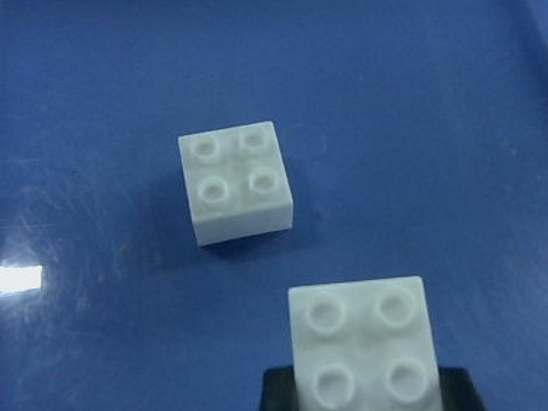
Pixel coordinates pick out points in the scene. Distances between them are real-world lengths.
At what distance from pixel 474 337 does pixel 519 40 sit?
12.8cm

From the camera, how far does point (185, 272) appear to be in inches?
8.57

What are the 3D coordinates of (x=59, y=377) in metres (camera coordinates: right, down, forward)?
(-0.064, 0.051, 0.204)

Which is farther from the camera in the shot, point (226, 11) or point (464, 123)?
point (226, 11)

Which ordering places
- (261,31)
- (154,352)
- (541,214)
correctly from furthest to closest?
(261,31) → (541,214) → (154,352)

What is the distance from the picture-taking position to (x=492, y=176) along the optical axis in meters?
0.234

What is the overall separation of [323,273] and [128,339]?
64 millimetres

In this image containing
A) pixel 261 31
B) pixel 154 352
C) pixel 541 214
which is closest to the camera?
pixel 154 352

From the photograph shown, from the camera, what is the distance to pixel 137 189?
232 millimetres

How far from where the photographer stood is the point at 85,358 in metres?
0.206

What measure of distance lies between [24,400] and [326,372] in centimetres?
10.3

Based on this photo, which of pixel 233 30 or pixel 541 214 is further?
pixel 233 30

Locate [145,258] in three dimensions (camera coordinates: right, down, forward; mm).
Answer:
(-42, 17, 220)

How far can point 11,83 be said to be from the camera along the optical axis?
0.251 m

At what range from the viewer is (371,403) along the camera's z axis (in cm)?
14.5

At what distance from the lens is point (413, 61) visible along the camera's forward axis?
257 millimetres

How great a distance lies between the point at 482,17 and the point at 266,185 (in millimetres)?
130

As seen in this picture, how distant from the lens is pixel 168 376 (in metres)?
0.203

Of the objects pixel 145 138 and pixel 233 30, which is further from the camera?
pixel 233 30

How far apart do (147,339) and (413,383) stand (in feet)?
0.310

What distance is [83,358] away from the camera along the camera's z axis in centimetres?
20.6

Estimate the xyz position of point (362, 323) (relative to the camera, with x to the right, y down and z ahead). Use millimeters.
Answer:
(20, 27, 151)

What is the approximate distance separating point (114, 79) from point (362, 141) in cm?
9.7
